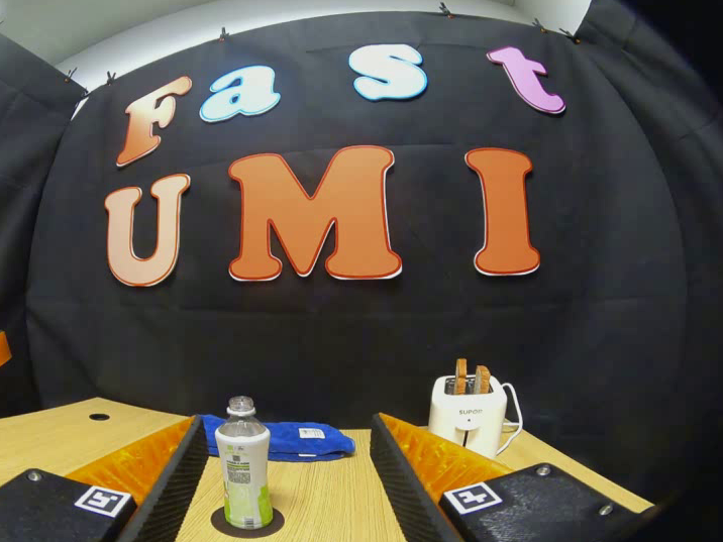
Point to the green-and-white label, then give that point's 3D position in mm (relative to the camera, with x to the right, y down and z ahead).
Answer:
(245,474), at (-96, 220, 234)

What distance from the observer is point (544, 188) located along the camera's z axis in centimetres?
57.8

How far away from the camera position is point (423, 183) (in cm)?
59.6

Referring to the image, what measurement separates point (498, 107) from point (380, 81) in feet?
0.936

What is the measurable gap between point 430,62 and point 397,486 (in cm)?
90.4

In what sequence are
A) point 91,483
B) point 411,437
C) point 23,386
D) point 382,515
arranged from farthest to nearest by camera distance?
point 23,386 > point 382,515 > point 411,437 > point 91,483

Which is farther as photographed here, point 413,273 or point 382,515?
point 413,273

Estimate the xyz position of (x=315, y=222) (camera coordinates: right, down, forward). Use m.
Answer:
(-0.084, -0.103, 0.594)

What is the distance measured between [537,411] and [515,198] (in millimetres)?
474

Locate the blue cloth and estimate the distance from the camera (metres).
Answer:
(282, 440), 0.480 metres

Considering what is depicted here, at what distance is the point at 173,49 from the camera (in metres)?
0.806

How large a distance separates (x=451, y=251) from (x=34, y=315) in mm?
1113

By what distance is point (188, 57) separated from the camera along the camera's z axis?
746 mm

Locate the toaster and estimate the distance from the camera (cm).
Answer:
[470,411], 37.6 cm

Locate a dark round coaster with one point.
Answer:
(247, 533)

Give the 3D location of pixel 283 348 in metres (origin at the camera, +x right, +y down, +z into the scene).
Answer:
(-0.145, 0.169, 0.584)

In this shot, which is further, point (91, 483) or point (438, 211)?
point (438, 211)

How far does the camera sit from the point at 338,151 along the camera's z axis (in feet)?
2.018

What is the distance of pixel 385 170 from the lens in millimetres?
601

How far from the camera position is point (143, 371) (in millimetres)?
591

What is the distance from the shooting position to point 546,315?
55.3 cm
